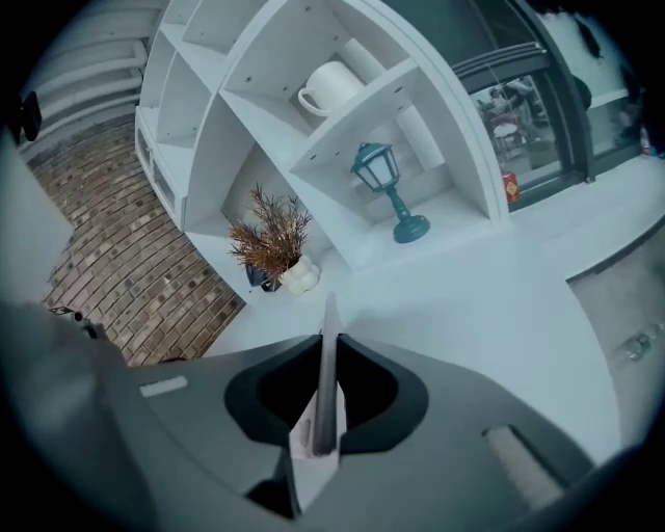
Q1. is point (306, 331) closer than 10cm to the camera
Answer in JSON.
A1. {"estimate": false}

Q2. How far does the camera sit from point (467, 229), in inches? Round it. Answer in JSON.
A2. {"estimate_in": 8}

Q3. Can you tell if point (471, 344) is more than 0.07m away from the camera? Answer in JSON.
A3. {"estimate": true}

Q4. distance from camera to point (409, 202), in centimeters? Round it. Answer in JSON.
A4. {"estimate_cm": 42}

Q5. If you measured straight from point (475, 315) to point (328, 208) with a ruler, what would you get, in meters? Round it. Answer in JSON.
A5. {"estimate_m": 0.30}

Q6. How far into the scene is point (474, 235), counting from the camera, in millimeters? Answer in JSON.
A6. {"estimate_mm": 185}

